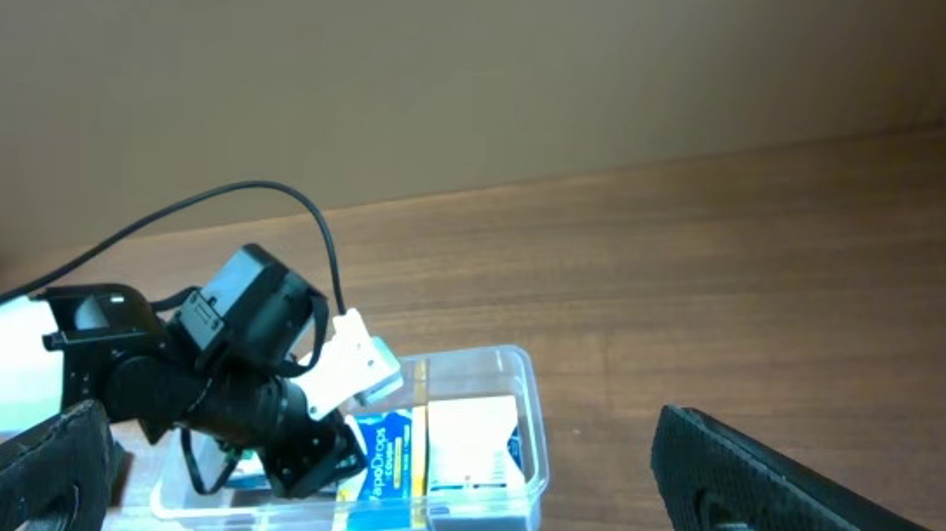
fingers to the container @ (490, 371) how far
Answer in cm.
43.3 centimetres
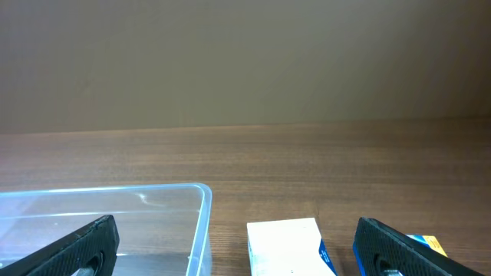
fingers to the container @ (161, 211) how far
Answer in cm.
21.2 centimetres
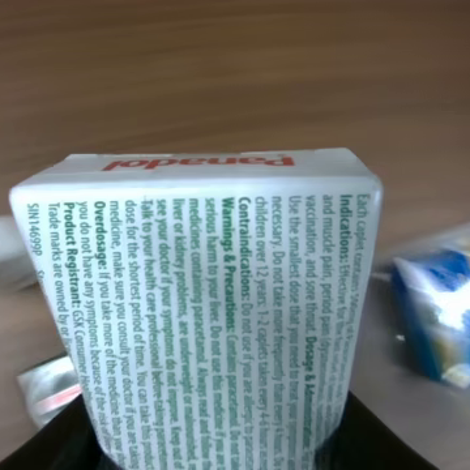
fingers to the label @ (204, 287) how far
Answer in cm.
4.2 centimetres
